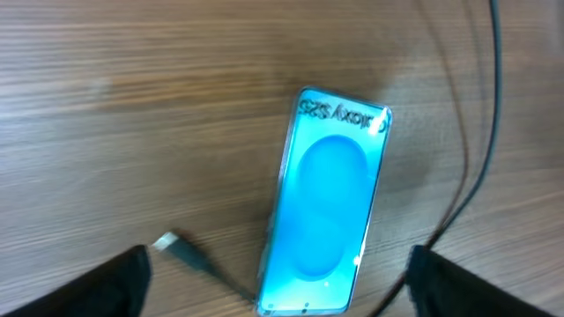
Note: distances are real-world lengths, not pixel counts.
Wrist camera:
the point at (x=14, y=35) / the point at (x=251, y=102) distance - 4.5 inches
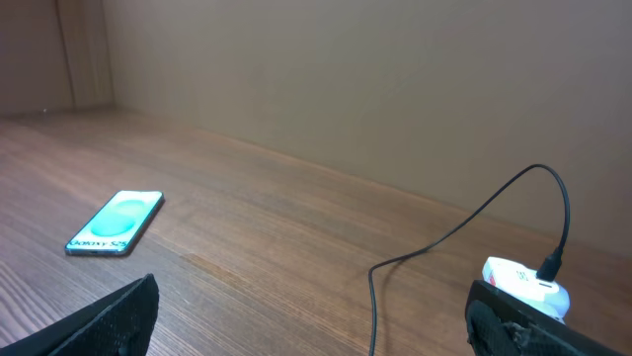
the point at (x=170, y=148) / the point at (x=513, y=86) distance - 25.5 inches
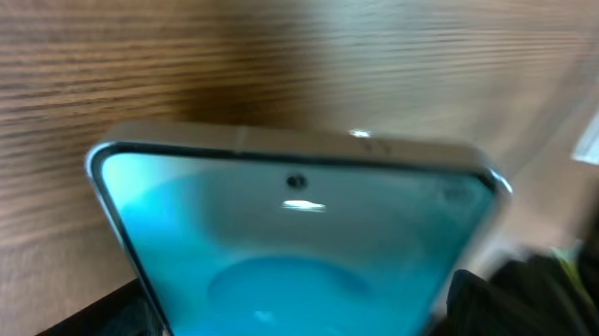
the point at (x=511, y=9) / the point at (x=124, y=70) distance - 6.4 inches
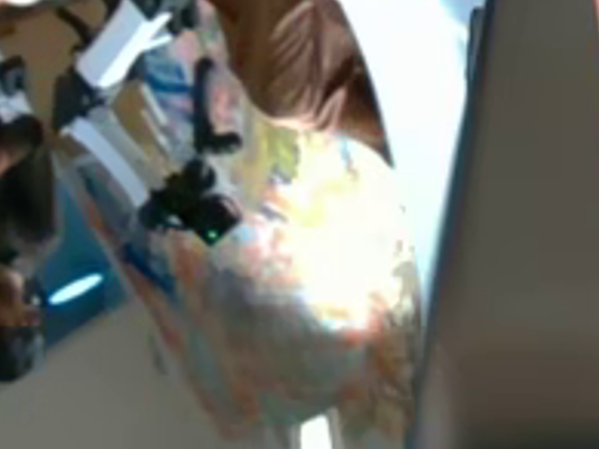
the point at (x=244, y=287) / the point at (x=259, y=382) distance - 18.2 inches
